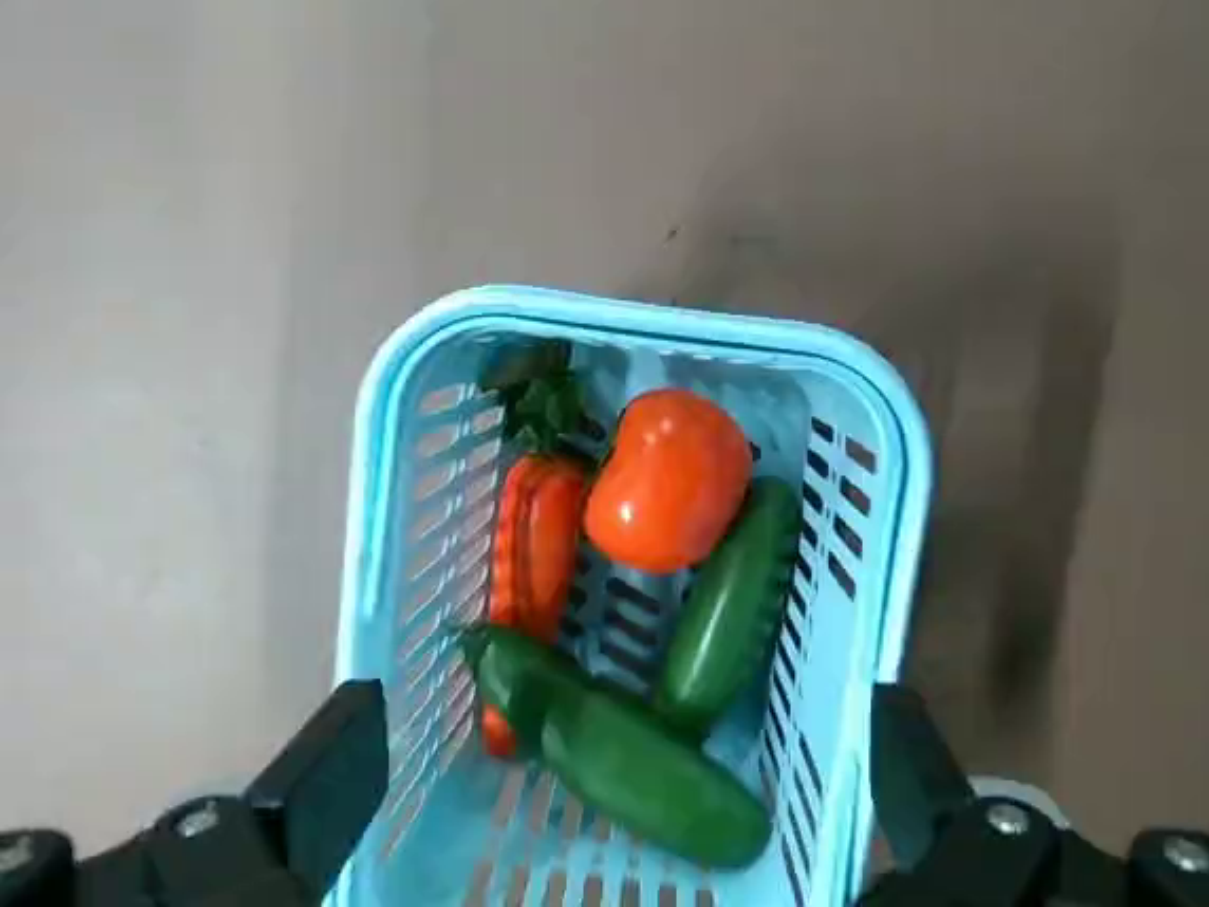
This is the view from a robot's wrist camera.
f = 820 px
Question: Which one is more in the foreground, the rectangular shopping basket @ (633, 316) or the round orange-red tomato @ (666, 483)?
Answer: The rectangular shopping basket

